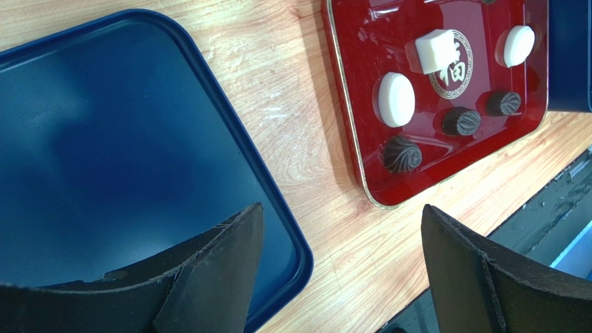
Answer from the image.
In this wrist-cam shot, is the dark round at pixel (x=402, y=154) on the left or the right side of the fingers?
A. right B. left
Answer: A. right
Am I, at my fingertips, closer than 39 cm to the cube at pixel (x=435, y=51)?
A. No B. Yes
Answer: B. Yes
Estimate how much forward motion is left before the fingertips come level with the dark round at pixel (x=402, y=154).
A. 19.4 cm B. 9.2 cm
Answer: B. 9.2 cm
